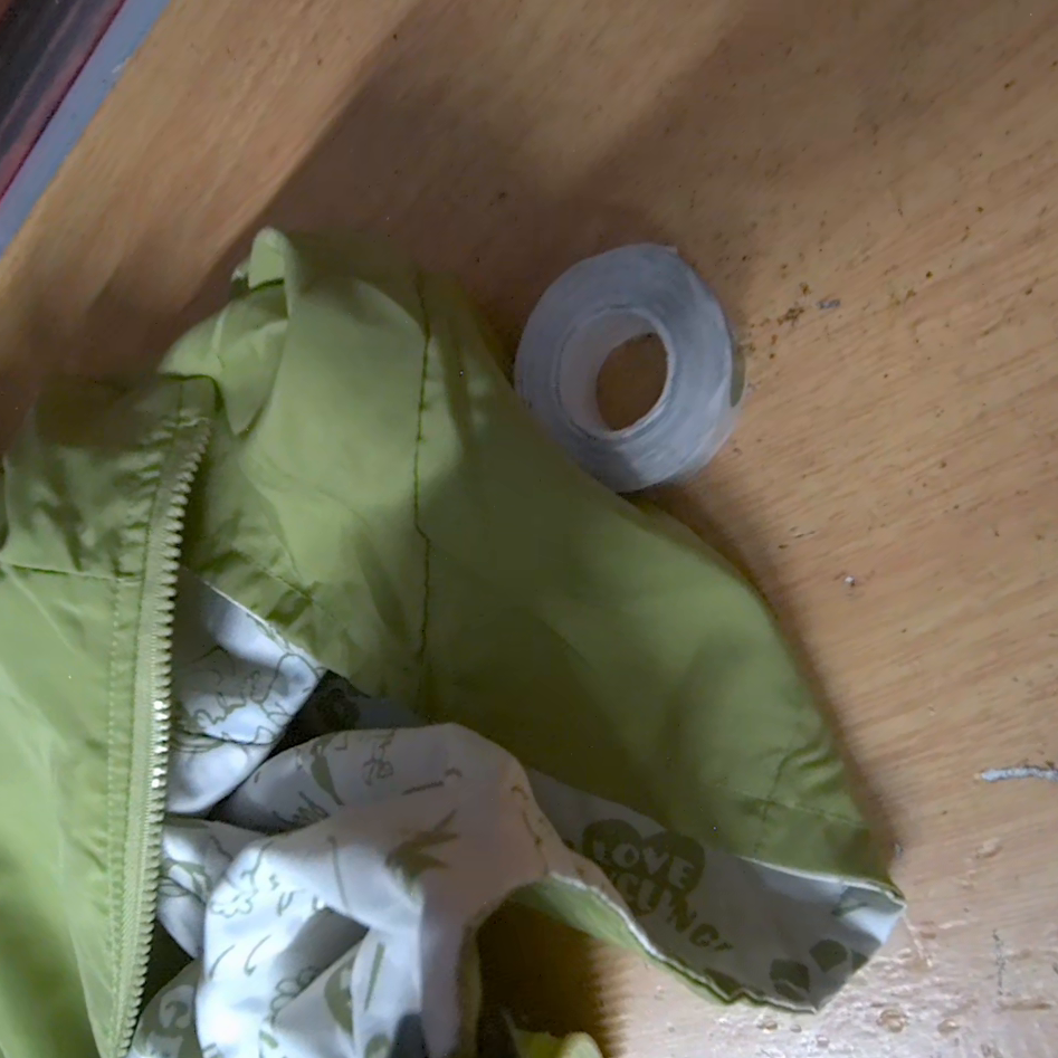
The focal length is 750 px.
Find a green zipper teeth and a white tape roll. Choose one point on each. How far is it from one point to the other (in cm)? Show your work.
Green zipper teeth: at (169, 517), depth ≈ 18.6 cm
White tape roll: at (630, 294), depth ≈ 17.9 cm
Difference in the image plane ≈ 12.4 cm
Depth difference = 18.6 - 17.9 = 0.7 cm
Total distance = sqrt(difference in the image plane^2 + depth difference^2) = sqrt(12.4^2 + 0.7^2) = 12.4 cm
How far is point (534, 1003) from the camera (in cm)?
25.0
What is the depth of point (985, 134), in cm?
16.5
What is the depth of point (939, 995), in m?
0.192
